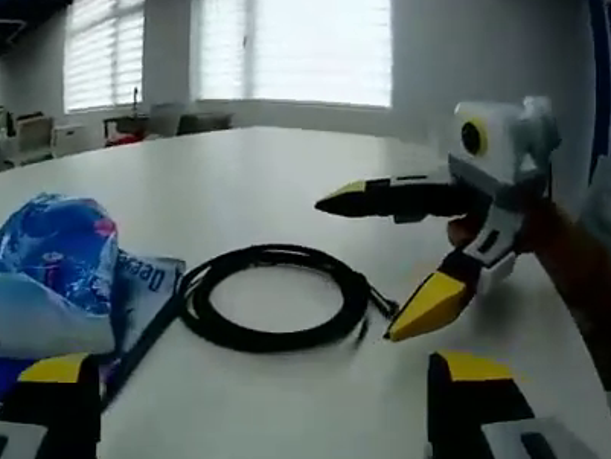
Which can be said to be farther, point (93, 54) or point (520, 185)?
point (93, 54)

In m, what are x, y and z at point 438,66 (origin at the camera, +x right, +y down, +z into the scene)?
(0.930, -1.076, 1.854)

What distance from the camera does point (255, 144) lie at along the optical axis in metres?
1.013

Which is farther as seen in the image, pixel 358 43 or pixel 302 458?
pixel 358 43

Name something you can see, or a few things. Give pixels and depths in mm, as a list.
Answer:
- white table (293, 430): 135 mm
- blue-and-white plastic bag (41, 287): 120 mm

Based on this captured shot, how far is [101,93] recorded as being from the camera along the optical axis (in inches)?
117.62

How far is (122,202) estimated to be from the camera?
41.9cm

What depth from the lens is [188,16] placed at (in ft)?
7.657

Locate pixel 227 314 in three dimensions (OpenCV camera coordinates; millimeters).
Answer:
(-54, 61, 217)

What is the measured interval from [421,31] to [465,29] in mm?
322

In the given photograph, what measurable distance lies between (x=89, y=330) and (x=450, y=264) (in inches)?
8.10

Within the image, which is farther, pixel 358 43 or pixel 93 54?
pixel 93 54

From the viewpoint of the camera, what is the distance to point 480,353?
0.614ft

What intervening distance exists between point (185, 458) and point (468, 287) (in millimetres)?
169

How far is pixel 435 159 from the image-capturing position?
974 mm

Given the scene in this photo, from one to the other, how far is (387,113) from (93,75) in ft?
11.163

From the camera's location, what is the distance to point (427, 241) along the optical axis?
1.179 ft

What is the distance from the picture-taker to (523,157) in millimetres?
177
